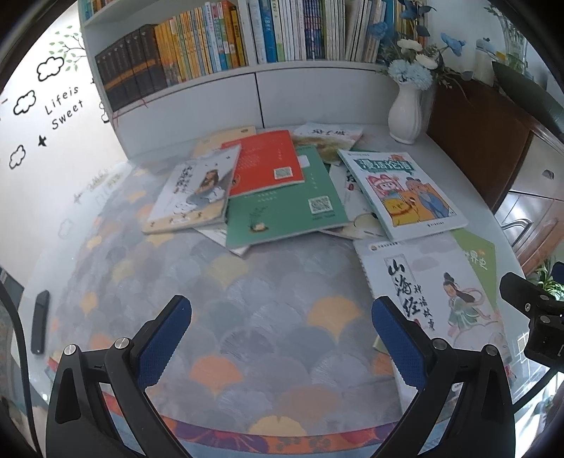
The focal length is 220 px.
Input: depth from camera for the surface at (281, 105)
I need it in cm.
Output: Depth: 50.8 cm.
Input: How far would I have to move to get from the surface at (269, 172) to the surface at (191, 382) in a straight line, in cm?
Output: 32.7 cm or so.
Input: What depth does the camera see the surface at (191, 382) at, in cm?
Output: Depth: 18.3 cm.
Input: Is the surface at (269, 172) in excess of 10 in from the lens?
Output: yes
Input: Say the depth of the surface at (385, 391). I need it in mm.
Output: Its depth is about 158 mm.
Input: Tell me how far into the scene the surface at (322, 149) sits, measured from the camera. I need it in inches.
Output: It's 15.9 in away.
